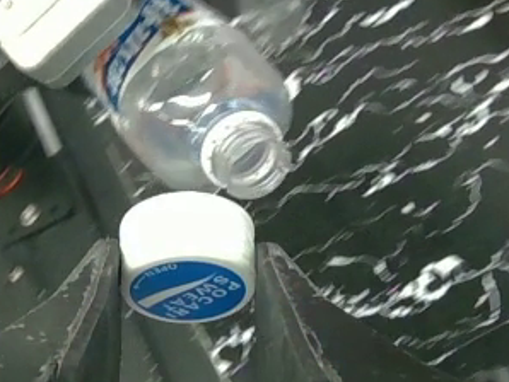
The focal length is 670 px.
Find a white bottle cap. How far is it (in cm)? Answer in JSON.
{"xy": [187, 243], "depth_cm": 13.1}
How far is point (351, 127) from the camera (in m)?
0.59
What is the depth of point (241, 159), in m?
0.24
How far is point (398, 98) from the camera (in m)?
0.60
